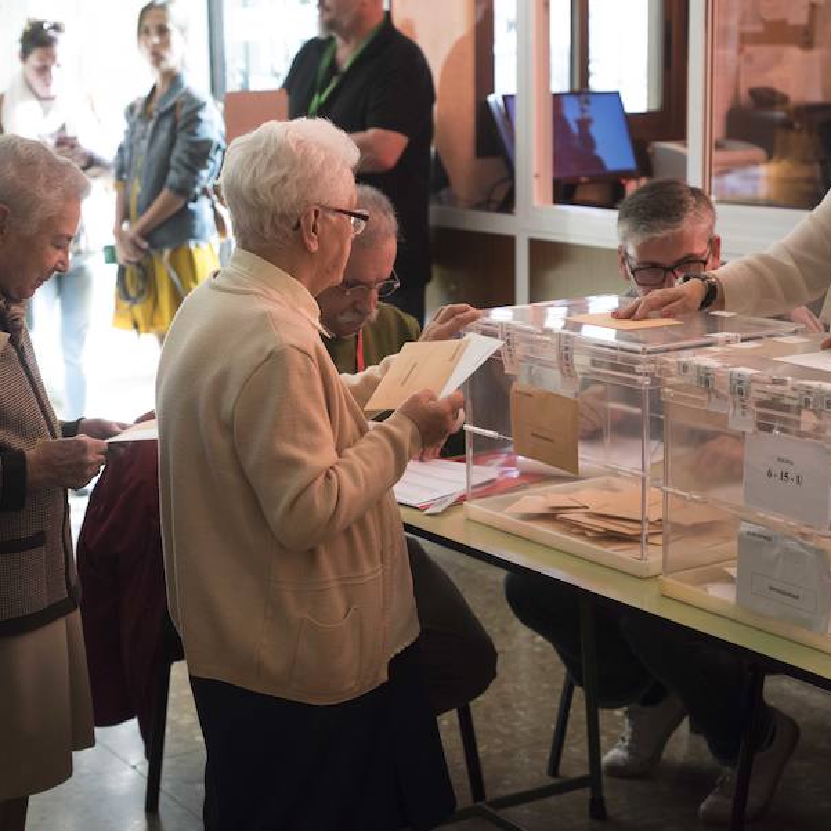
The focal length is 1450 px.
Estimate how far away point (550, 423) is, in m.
2.46
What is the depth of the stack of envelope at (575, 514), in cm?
253.1
